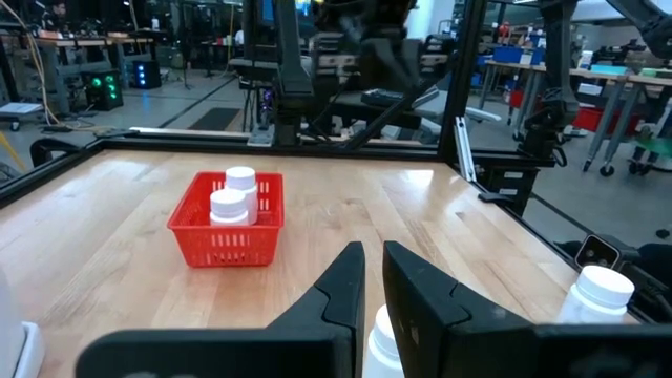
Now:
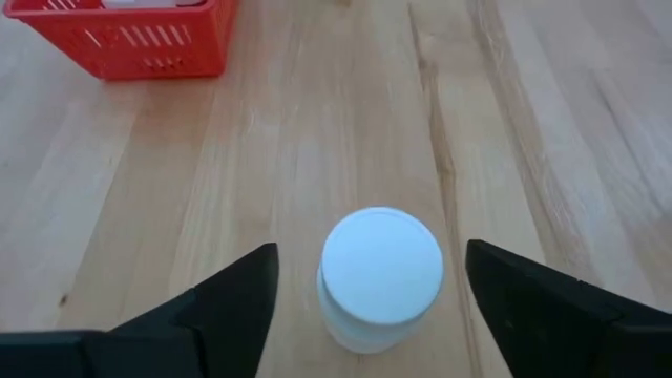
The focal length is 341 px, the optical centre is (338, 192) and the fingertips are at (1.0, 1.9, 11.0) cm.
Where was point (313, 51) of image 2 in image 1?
[324, 252]
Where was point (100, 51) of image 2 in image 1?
[199, 249]
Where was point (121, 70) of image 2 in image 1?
[208, 261]
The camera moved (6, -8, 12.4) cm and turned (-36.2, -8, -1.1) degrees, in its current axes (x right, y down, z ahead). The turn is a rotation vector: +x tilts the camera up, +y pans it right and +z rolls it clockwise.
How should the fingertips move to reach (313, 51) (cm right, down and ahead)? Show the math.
Same point in image 1: (324, 252)
Lens distortion: small
Without the rotation = (324, 252) rotated by (36.2, 8, 1.1) degrees = (375, 24)
Parallax in x = 375 - 313 = 62 px
Pixels from centre = 375 - 338 = 37 px
Depth = (focal length × move right - pixels from centre × move ahead) / parallax = (341 × 6 - 37 × 12.4) / 62 = (2046 - 458.8) / 62 = 1587.2 / 62 = 25.6 cm
Right of the camera = (x - centre x) × depth / focal length = (313 - 338) × 25.6 / 341 = -1.9 cm
Down from the camera = (y - centre y) × depth / focal length = (51 - 192) × 25.6 / 341 = -10.6 cm
From the fingertips = (right, down, depth) - fingertips = (-1.9, -10.6, 25.6) - (1.0, 1.9, 11.0) = (-2.9, -12.5, 14.6) cm
Between the fingers? no
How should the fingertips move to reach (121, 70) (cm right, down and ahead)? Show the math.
Same point in image 1: (208, 261)
Lens distortion: small
Without the rotation = (208, 261) rotated by (36.2, 8, 1.1) degrees = (254, 34)
Parallax in x = 254 - 121 = 133 px
Pixels from centre = 254 - 338 = -84 px
Depth = (focal length × move right - pixels from centre × move ahead) / parallax = (341 × 6 - (-84) × 12.4) / 133 = (2046 - (-1041.6)) / 133 = 3087.6 / 133 = 23.2 cm
Right of the camera ≈ -15.0 cm
Down from the camera ≈ -8.4 cm
From the fingertips = (right, down, depth) - fingertips = (-15.0, -8.4, 23.2) - (1.0, 1.9, 11.0) = (-16.0, -10.3, 12.2) cm
Between the fingers? no
